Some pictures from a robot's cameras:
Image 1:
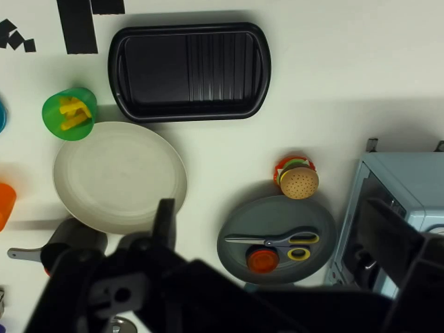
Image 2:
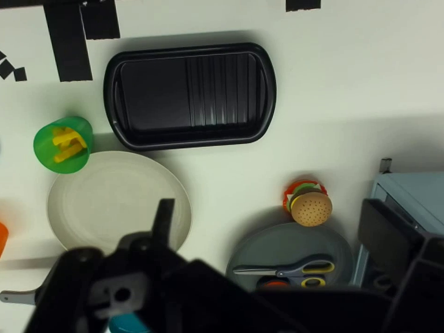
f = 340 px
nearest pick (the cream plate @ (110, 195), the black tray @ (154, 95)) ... The black tray
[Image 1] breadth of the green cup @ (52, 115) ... 0.081 m
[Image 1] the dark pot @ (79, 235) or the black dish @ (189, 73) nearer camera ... The black dish
